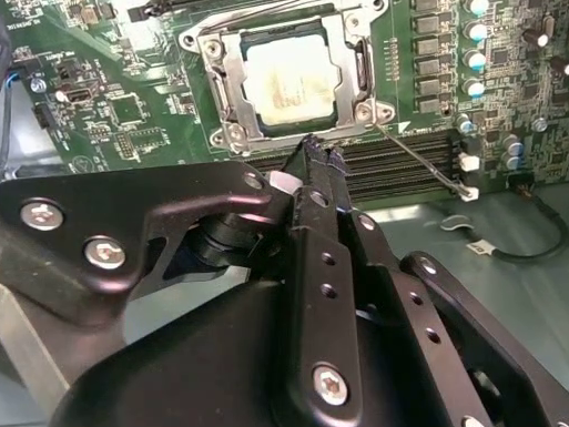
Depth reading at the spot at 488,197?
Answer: about 10 inches
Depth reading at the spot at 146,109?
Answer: about 9 inches
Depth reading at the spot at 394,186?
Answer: about 10 inches
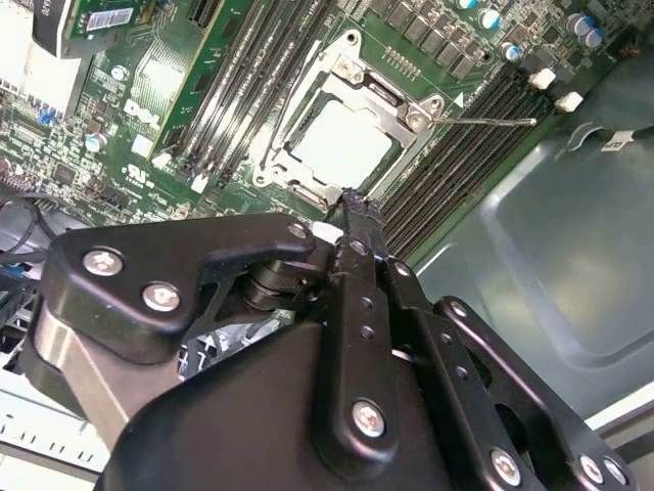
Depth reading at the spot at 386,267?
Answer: about 5 inches
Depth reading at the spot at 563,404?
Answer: about 4 inches
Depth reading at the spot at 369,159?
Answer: about 9 inches
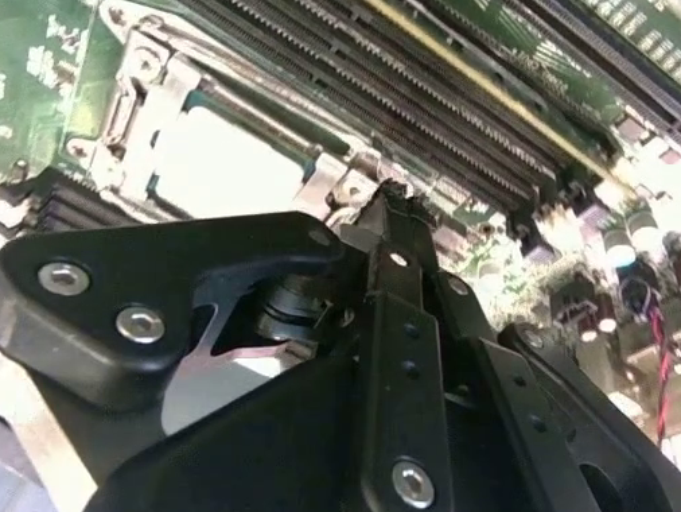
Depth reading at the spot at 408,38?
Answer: about 5 inches
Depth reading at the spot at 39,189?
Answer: about 7 inches
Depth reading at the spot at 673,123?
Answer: about 5 inches
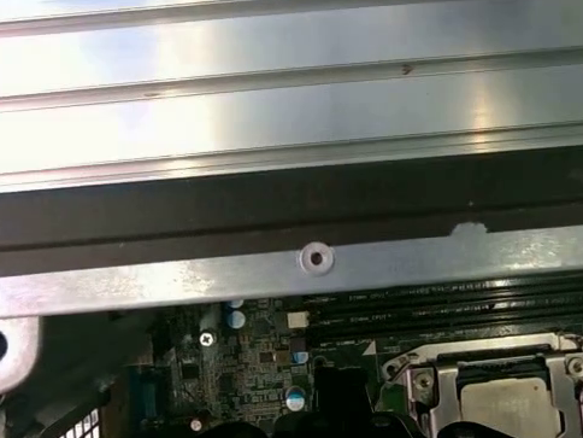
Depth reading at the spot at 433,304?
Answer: about 8 inches
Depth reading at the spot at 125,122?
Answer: about 10 inches
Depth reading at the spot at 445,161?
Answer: about 3 inches
